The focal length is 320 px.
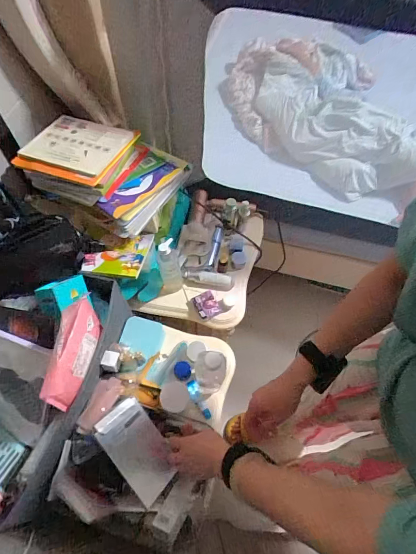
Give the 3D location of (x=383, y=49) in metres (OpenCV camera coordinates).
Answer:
(0.705, -0.918, 1.286)

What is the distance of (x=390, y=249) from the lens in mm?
1040

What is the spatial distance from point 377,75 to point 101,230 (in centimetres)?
131.0

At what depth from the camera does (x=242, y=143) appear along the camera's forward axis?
1132 millimetres

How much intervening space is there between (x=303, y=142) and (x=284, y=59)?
425 mm

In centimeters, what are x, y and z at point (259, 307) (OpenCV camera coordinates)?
(21.1, 12.4, 130.3)

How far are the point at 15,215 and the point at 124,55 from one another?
1.662ft

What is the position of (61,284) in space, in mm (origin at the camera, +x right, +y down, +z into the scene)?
(-291, 16, 637)

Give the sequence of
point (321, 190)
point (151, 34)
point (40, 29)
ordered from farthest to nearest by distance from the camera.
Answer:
1. point (321, 190)
2. point (151, 34)
3. point (40, 29)

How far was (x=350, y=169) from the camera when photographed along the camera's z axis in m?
1.01

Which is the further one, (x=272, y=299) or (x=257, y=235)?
(x=272, y=299)

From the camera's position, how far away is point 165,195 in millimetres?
753

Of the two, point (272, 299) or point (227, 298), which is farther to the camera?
point (272, 299)

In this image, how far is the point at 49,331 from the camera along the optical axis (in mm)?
608

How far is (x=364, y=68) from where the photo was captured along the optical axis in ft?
4.20

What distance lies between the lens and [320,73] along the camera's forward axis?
1.21 meters

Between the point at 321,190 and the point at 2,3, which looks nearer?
the point at 2,3

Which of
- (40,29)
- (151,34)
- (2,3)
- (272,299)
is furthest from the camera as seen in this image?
(272,299)

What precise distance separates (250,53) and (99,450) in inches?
55.30

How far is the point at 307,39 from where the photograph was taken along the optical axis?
1.29m

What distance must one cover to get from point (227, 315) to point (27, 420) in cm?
48.8

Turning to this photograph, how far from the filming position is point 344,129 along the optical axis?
3.330 ft

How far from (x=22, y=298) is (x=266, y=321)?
926 millimetres
